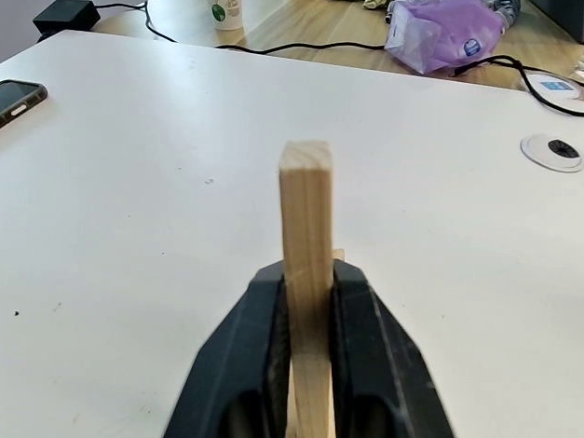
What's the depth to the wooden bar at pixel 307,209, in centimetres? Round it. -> 7 cm.
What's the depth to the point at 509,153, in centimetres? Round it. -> 28 cm.
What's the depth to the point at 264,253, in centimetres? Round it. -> 21 cm.
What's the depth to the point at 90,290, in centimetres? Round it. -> 20 cm.
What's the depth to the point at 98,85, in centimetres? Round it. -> 40 cm.
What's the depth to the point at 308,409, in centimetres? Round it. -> 9 cm.
